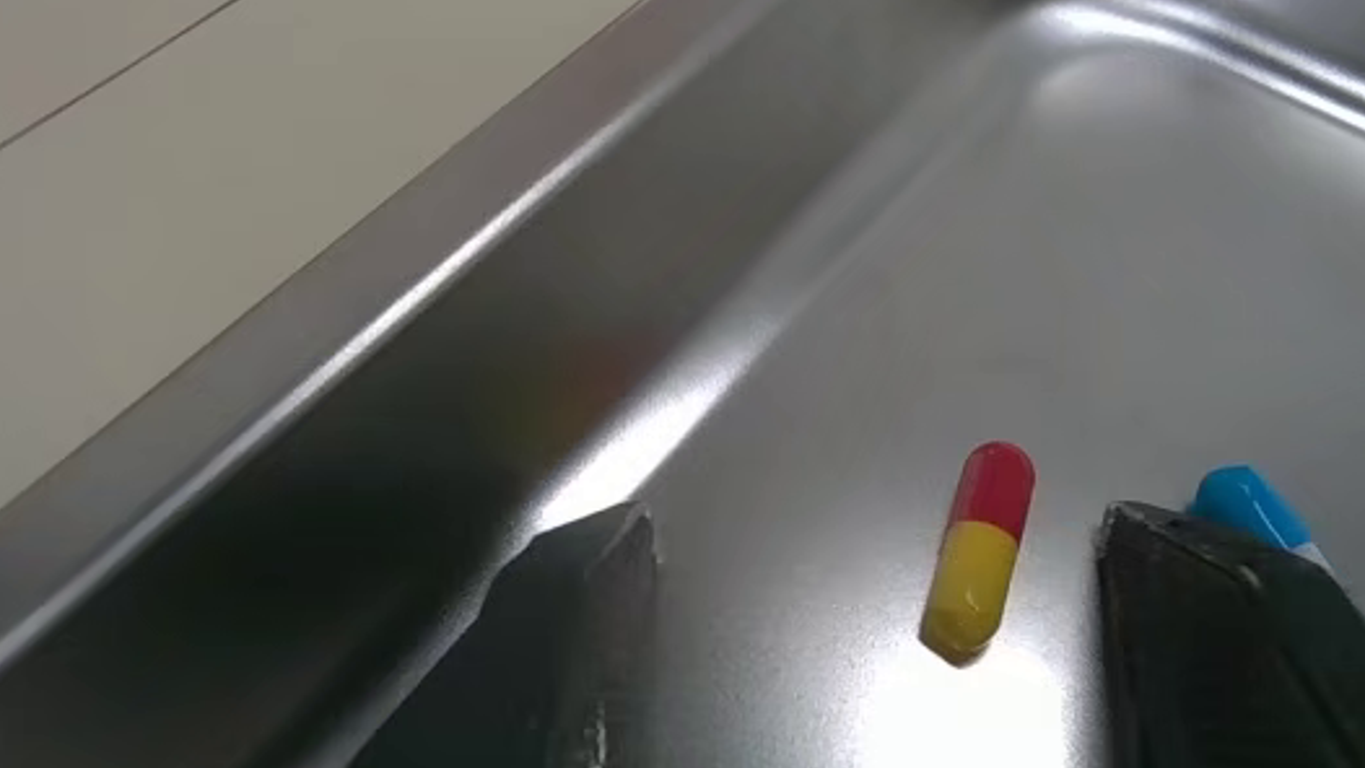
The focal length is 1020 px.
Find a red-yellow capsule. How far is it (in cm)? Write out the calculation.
Position in the image: (995, 483)
Opposite edges: (950, 661), (1006, 445)
Size in pixels = √((1006 − 950)² + (661 − 445)²) = 223 px
True size ≈ 2.3 cm
Depth = focal length × true size / size in pixels = 1020 × 2.3 / 223 = 10.5 cm
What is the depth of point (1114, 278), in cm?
12.8
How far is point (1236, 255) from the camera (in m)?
0.131
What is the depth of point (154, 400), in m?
0.085
